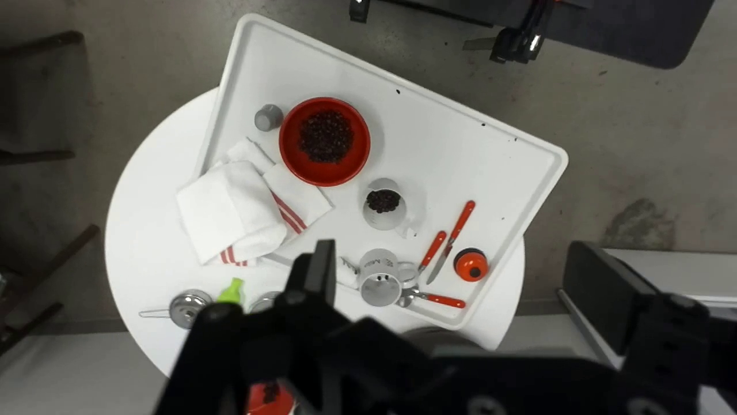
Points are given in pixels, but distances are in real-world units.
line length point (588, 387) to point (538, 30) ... 18.7 inches
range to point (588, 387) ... 3.5 inches
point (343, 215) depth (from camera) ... 34.1 inches
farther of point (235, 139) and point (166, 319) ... Point (166, 319)
